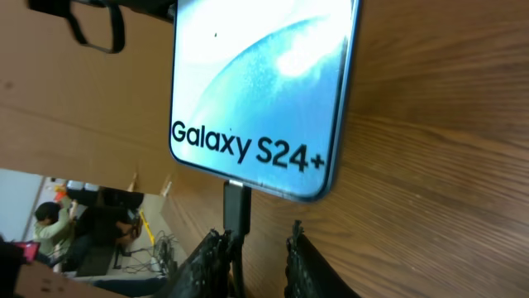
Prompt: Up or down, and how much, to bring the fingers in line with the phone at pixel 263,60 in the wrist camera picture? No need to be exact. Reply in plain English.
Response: In the tool frame, the up-or-down offset from the tool line to the phone at pixel 263,60 is 60 millimetres up.

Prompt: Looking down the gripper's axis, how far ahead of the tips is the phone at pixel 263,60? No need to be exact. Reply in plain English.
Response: The phone at pixel 263,60 lies ahead of the gripper tips, along the gripper axis, by 20 millimetres.

